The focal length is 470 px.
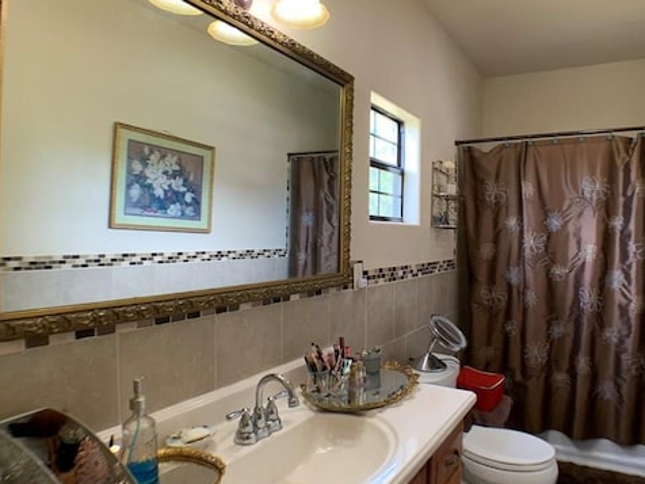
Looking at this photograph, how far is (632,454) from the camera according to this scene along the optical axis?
2.61 m

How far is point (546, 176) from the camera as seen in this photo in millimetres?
2744

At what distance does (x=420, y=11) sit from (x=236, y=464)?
2.26 metres

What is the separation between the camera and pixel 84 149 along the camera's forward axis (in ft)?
3.25

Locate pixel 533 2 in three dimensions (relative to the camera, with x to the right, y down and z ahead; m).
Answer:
(1.09, -1.24, 2.37)

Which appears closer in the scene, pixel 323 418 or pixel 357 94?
pixel 323 418

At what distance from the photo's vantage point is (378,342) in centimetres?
200

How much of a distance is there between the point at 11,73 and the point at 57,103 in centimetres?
10

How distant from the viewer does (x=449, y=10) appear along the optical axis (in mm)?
2485

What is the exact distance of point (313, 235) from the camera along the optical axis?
5.30 feet

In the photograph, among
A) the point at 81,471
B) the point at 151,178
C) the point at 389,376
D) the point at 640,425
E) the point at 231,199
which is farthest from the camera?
the point at 640,425

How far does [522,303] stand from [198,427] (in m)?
2.24

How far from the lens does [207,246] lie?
125 centimetres

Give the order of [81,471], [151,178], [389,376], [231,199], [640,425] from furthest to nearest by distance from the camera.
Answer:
[640,425], [389,376], [231,199], [151,178], [81,471]

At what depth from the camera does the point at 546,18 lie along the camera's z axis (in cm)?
254

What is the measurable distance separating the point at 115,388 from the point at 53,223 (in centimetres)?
37

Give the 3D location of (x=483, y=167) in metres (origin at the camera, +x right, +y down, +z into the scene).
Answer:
(1.02, -0.47, 2.93)

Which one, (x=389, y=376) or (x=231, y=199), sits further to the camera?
(x=389, y=376)

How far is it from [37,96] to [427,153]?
6.49ft

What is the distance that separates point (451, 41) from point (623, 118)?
1.36m

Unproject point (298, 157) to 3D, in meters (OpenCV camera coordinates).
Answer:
(-0.08, -0.28, 1.58)

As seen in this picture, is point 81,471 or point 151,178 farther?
point 151,178

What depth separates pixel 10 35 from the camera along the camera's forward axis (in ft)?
2.79
